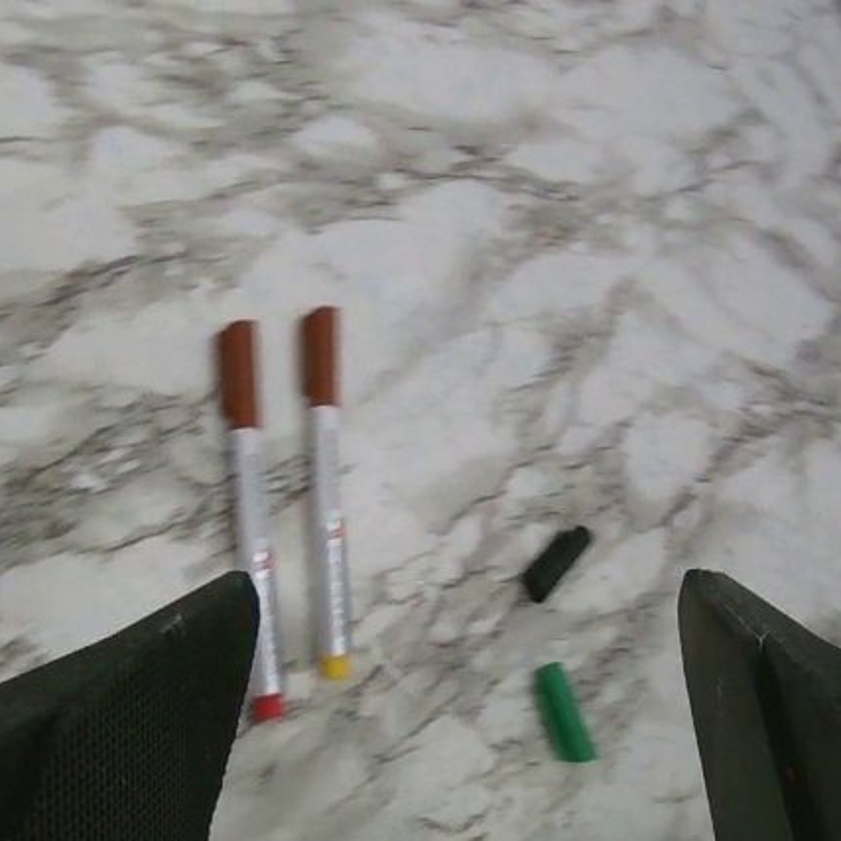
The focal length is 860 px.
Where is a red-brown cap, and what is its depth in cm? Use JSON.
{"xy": [239, 339], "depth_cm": 30.7}
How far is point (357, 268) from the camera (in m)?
0.356
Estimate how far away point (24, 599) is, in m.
0.258
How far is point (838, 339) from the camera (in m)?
0.544
